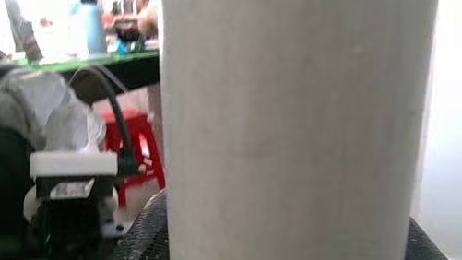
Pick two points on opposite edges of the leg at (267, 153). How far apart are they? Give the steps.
Actual span ≈ 3.8 cm
Edge pixels: (165, 153), (417, 153)
Span in the image = 417 − 165 = 252 px
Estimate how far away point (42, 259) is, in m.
0.225
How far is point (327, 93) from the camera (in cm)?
4.7
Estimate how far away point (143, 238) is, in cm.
6.7
